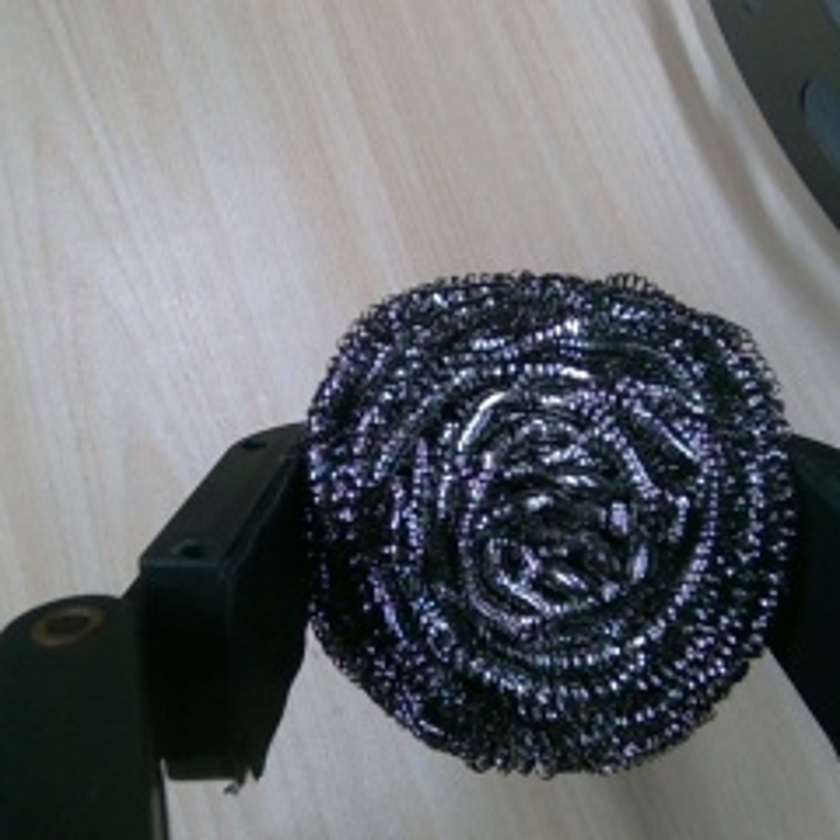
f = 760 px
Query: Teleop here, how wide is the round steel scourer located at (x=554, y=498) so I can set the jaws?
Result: 4.6 centimeters.
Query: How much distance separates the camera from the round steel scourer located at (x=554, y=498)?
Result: 6.7 centimeters.
